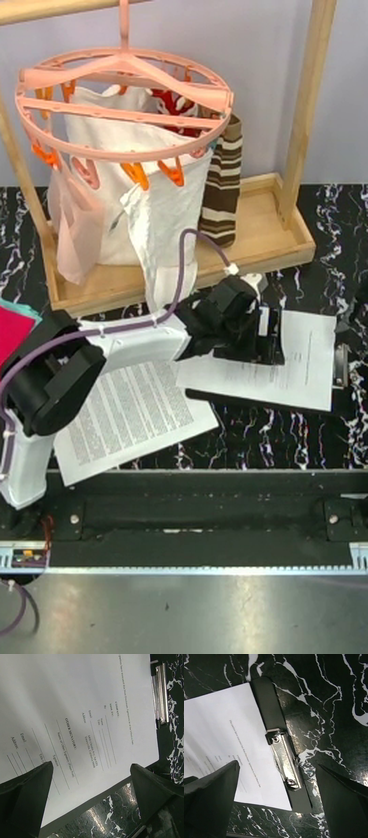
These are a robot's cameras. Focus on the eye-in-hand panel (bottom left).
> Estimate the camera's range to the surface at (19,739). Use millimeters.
148 millimeters, roughly.
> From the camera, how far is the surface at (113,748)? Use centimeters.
Close to 20.8 centimeters.
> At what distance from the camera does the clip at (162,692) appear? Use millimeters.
Looks like 227 millimeters.
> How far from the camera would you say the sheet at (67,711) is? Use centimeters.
16.5 centimeters, roughly.
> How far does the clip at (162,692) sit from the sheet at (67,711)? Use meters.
roughly 0.155 meters
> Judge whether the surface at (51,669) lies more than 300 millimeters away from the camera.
Nope.
